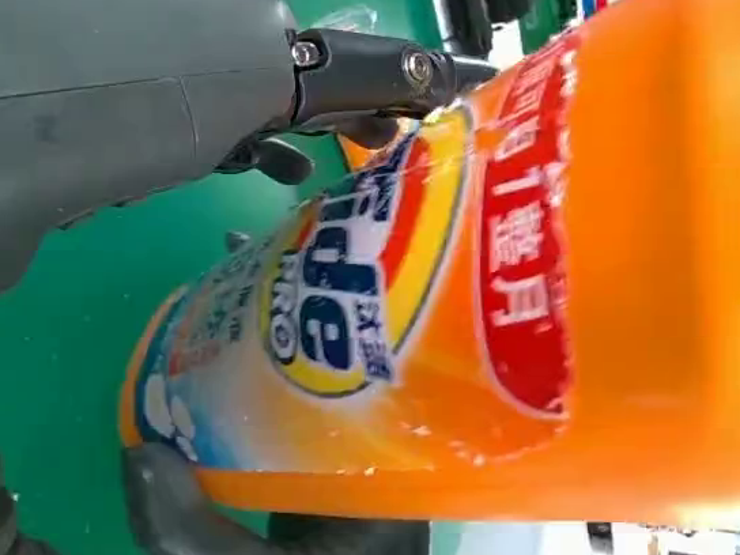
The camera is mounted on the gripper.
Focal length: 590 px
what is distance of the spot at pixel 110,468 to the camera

32.5 cm

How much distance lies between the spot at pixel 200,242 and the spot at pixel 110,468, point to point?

15.7 cm

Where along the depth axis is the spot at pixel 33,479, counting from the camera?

28.4 cm

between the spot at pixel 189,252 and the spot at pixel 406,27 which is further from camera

the spot at pixel 406,27

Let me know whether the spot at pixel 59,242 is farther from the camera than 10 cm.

yes

